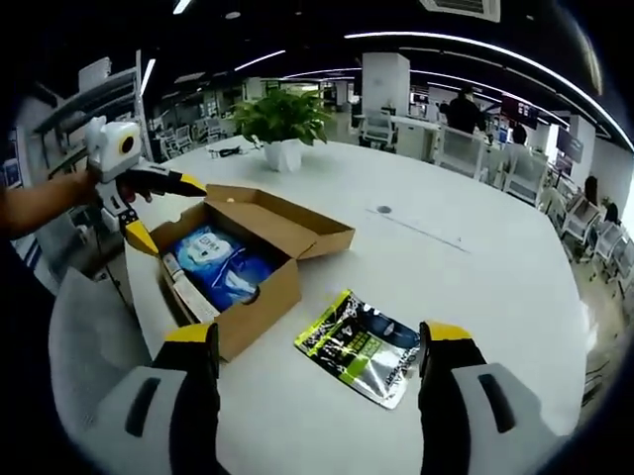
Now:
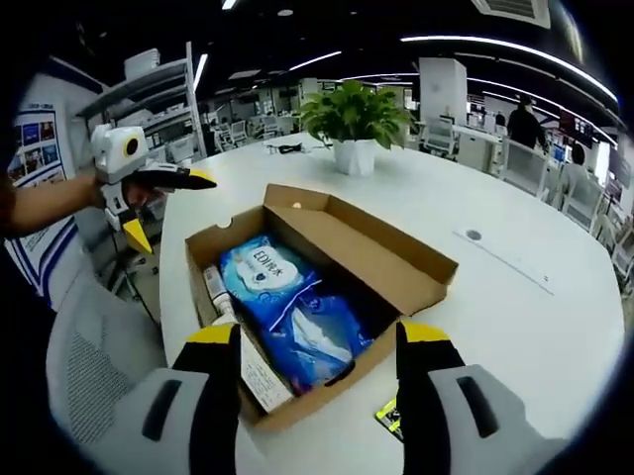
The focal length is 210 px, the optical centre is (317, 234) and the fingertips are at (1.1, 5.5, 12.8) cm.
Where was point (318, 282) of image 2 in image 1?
[243, 250]
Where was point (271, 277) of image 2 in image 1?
[212, 252]
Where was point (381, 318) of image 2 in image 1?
[280, 263]
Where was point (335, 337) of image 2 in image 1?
[253, 281]
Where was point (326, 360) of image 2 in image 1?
[247, 295]
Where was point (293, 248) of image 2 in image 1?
[227, 231]
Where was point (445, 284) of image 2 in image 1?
[337, 241]
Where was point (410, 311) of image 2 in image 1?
[297, 256]
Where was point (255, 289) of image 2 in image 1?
[200, 262]
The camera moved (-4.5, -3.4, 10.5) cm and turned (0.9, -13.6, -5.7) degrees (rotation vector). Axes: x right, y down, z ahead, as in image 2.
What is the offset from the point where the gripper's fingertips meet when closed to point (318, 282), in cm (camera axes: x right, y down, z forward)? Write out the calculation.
Match in image 1: (243, 250)
Lens distortion: small
With the camera's turn undone = (243, 250) rotated by (-0.9, 13.6, 5.7) degrees = (294, 248)
Shift in y = 248 - 282 = -34 px
Pixels from centre = 248 - 234 = 14 px
Depth = (focal length × move down - pixels from centre × move ahead) / shift = (210 × (-3.4) - 14 × 10.5) / (-34) = (-714 - 147) / (-34) = -861 / (-34) = 25.3 cm
Right of the camera ≈ 0.1 cm
Down from the camera ≈ 6.0 cm
From the fingertips = (right, down, depth) - fingertips = (0.1, 6.0, 25.3) - (1.1, 5.5, 12.8) = (-1.0, 0.5, 12.5) cm
If I closed now, would that point be between the fingertips? no
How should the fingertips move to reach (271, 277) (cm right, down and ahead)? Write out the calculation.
Match in image 1: (212, 252)
Lens distortion: small
With the camera's turn undone = (212, 252) rotated by (-0.9, 13.6, 5.7) degrees = (267, 246)
Shift in y = 246 - 277 = -31 px
Pixels from centre = 246 - 234 = 12 px
Depth = (focal length × move down - pixels from centre × move ahead) / shift = (210 × (-3.4) - 12 × 10.5) / (-31) = (-714 - 126) / (-31) = -840 / (-31) = 27.1 cm
Right of the camera ≈ -6.1 cm
Down from the camera ≈ 5.8 cm
From the fingertips = (right, down, depth) - fingertips = (-6.1, 5.8, 27.1) - (1.1, 5.5, 12.8) = (-7.2, 0.3, 14.3) cm
If I closed now, would that point be between the fingertips? no
